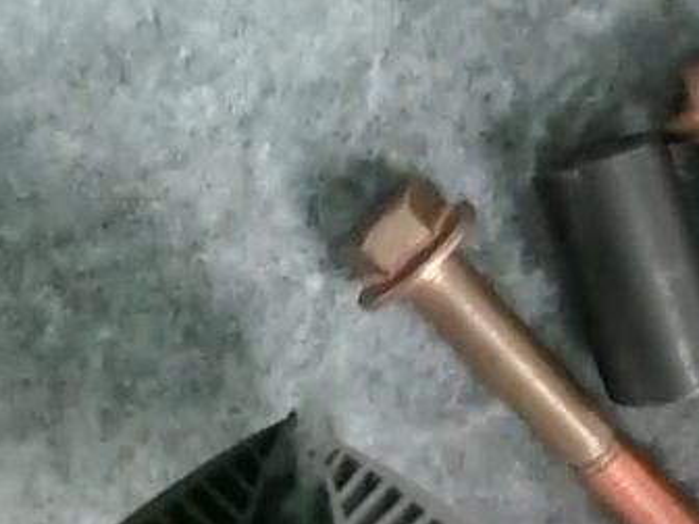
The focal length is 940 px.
Q: What's farther from the viewpoint: the spot at pixel x=356, y=481 or the spot at pixel x=404, y=88?
A: The spot at pixel x=404, y=88
Q: Tell me how far into the scene the spot at pixel x=527, y=38 sits, measured from the camera.
A: 134mm
Q: Depth to the end bolt at x=521, y=387, please.
A: 132mm
Q: Give me the depth of the spot at pixel x=494, y=470.
A: 142mm
Q: Report the point-to-point distance between the spot at pixel x=138, y=208 and the spot at pixel x=404, y=88.
A: 43mm
Q: What's the camera depth reading for the spot at pixel x=254, y=138?
A: 137mm
